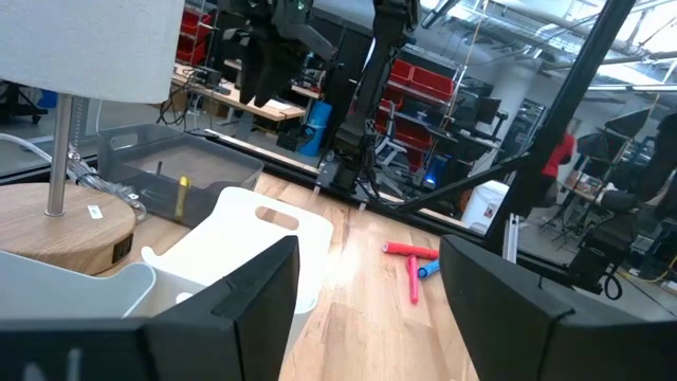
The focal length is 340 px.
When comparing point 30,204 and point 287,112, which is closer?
point 30,204

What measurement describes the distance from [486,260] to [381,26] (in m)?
0.663

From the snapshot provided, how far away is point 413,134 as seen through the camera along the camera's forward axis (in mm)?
4386

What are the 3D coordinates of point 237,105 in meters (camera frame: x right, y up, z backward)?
(-0.587, 0.501, -1.935)

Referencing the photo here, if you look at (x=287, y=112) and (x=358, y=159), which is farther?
(x=287, y=112)

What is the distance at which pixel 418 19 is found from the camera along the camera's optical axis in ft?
2.114

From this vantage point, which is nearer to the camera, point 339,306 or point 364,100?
point 339,306

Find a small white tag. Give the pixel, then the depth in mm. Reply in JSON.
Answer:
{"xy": [94, 212], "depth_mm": 358}

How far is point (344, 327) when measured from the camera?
0.385 metres

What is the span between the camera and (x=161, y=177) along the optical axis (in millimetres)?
433

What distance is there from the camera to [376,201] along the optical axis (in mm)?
781

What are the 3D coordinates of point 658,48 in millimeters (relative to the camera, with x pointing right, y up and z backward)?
(3618, 1661, -3878)

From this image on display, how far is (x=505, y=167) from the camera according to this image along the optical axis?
73.6 centimetres

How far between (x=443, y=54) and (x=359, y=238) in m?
4.716

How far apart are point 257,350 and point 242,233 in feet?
1.078

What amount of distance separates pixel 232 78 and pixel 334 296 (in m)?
4.542

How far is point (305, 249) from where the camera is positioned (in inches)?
14.53

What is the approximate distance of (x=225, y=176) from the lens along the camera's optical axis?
61.5 cm
